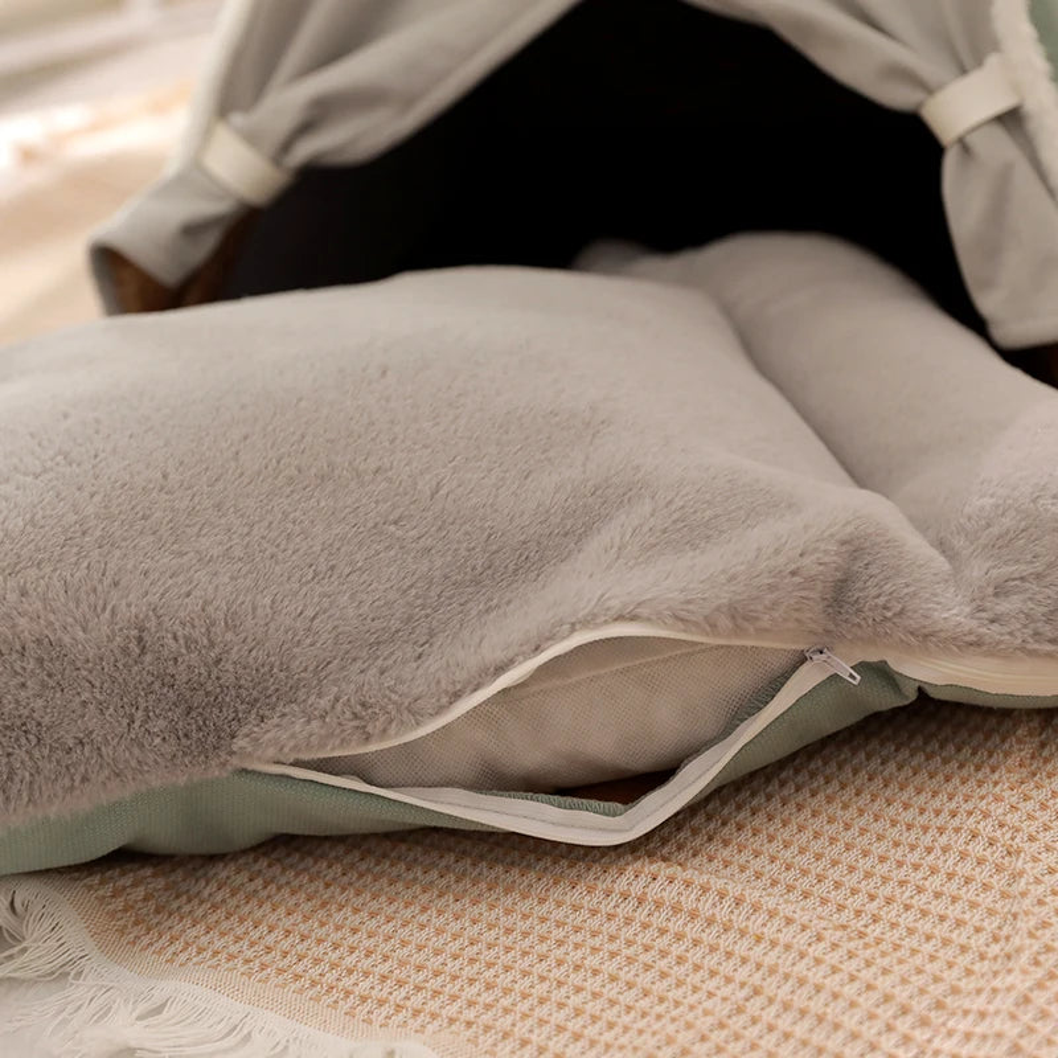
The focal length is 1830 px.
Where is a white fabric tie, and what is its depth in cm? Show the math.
Position in the image: (971, 101)
Edges: (930, 127), (1009, 76)
Span in the image = √((1009 - 930)² + (127 - 76)²) = 94 px
Actual span ≈ 5.5 cm
Depth = focal length × actual span / span in the image = 1830 × 5.5 / 94 = 107.1 cm
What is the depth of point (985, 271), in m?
1.093
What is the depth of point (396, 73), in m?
1.141
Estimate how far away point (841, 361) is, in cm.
106.3
